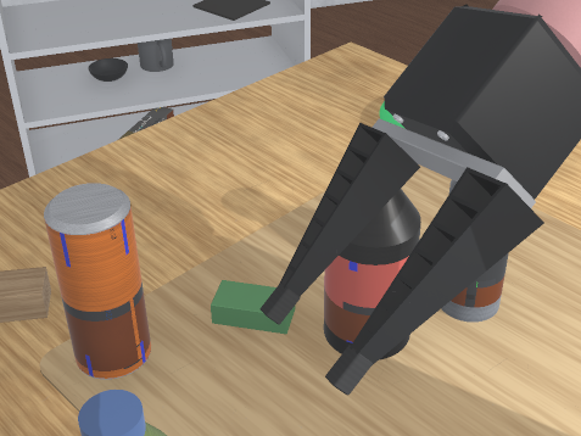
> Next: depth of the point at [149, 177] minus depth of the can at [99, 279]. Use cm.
27 cm
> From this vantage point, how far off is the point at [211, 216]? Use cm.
75 cm
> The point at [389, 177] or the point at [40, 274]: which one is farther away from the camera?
the point at [40, 274]
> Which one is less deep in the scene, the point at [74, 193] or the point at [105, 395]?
the point at [105, 395]
